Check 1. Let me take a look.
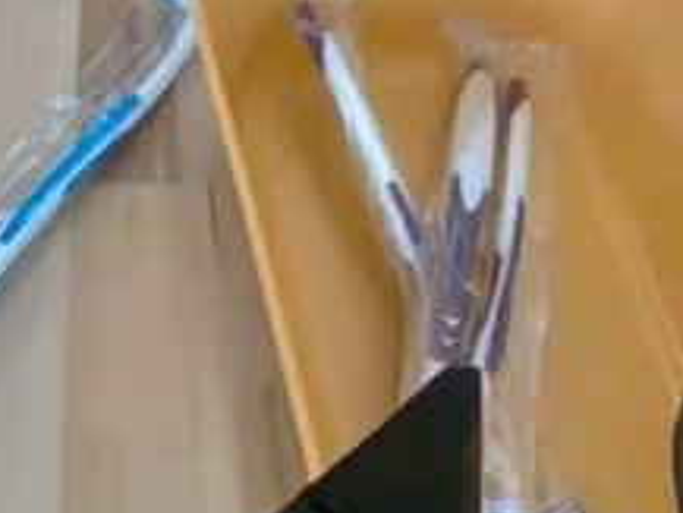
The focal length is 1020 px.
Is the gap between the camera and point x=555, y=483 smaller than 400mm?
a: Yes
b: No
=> a
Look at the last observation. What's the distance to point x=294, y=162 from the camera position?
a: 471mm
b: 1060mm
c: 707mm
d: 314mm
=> d
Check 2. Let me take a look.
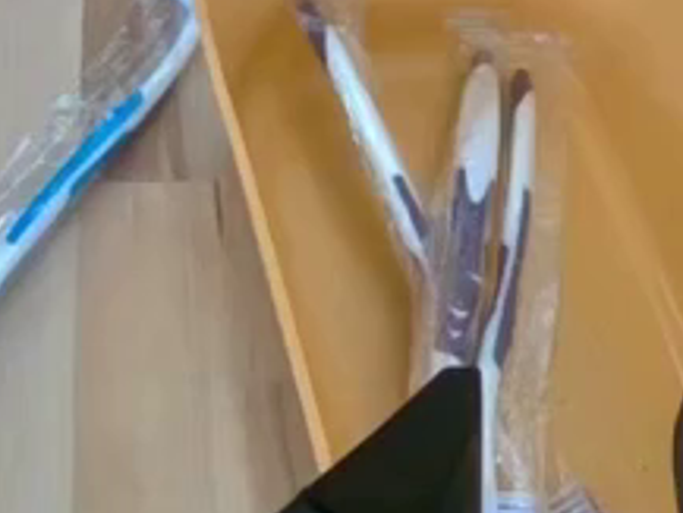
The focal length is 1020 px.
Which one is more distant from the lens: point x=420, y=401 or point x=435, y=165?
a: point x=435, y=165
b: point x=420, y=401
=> a
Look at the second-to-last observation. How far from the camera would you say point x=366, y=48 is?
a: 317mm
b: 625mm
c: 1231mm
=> a
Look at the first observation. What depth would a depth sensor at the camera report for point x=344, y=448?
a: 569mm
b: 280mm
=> b
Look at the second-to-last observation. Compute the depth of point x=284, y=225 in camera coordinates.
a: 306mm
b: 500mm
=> a
